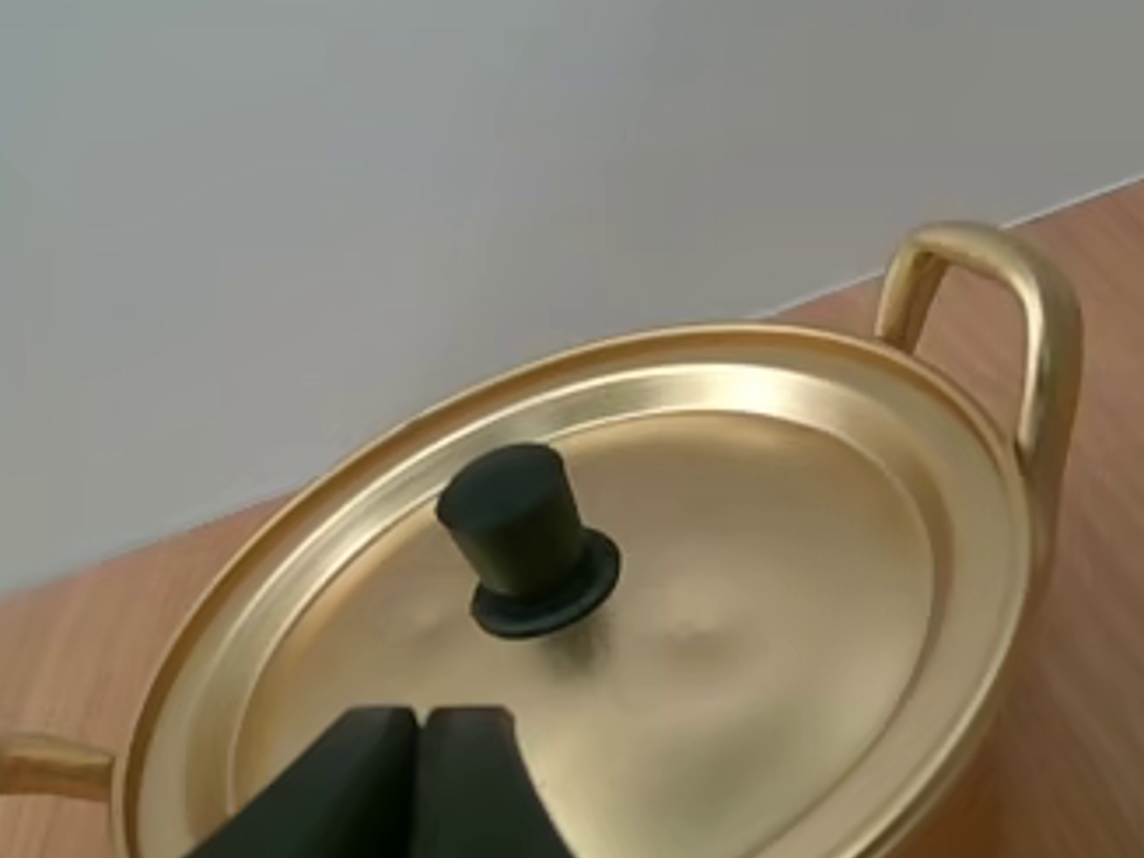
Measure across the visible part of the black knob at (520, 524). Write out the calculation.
Physical span ≈ 3.2 cm
Edge pixels: (491, 454), (565, 628)
Span in pixels = √((565 − 491)² + (628 − 454)²) = 189 px
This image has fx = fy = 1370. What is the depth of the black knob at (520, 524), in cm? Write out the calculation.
Depth = focal length × physical span / span in pixels = 1370 × 3.2 / 189 = 23.2 cm
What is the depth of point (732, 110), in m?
0.403
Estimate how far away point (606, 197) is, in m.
0.414
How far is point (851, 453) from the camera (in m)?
0.257
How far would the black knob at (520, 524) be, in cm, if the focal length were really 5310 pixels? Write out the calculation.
Depth = focal length × physical span / span in pixels = 5310 × 3.2 / 189 = 89.9 cm
